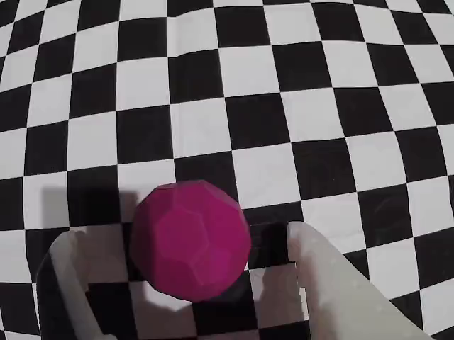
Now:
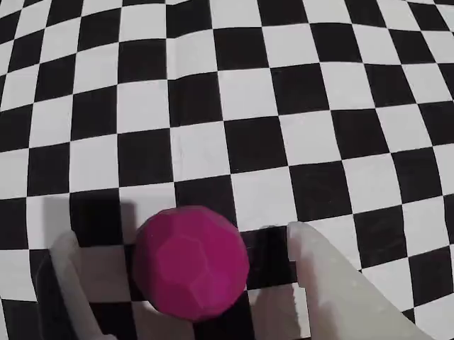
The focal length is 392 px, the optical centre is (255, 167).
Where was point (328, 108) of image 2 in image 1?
[330, 86]
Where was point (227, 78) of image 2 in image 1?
[228, 55]
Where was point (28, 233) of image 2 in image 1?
[24, 213]
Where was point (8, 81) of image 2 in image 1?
[7, 62]
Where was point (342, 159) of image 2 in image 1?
[345, 136]
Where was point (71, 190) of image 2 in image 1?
[68, 169]
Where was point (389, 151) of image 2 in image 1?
[392, 130]
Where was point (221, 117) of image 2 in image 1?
[222, 94]
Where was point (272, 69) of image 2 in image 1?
[273, 47]
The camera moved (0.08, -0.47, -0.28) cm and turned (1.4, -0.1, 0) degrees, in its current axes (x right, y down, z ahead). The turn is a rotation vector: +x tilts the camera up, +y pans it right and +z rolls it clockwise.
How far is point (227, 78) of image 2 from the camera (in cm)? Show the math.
Match in image 1: (228, 55)
Lens distortion: too large to triangulate
Estimated depth ≈ 14.3 cm
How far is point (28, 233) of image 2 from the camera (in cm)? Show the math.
Match in image 1: (24, 213)
Lens distortion: too large to triangulate
Estimated depth ≈ 11.9 cm
